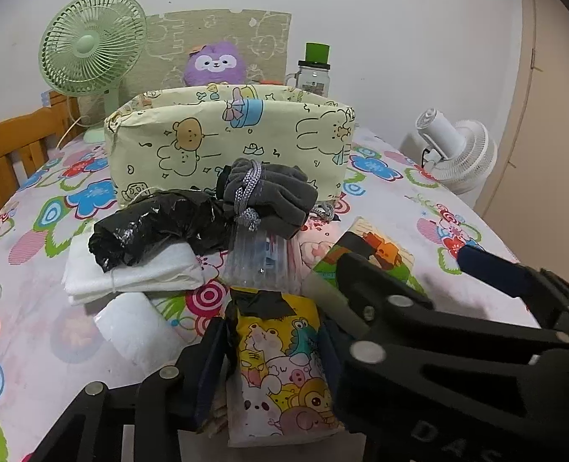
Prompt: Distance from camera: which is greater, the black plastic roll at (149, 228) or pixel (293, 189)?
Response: pixel (293, 189)

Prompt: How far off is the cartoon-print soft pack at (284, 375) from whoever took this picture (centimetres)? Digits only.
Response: 8.7

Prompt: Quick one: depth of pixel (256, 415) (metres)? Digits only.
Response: 0.074

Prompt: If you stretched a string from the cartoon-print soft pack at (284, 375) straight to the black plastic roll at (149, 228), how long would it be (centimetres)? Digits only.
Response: 10.3

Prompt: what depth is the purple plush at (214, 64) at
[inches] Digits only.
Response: 18.4

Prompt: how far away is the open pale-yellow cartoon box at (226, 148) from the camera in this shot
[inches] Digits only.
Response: 7.2

